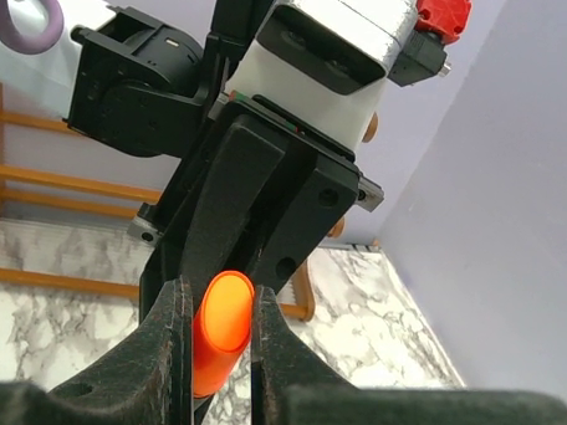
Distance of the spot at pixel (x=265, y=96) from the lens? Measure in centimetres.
17.9 centimetres.
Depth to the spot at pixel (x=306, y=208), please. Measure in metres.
0.177 metres.
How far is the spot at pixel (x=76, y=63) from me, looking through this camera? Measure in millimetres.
247 millimetres.
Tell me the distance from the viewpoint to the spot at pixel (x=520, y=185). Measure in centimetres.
70.6 centimetres.
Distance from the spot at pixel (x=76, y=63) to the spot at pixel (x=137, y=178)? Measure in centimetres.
54.4 centimetres.
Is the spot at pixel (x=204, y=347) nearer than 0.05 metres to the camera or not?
No.
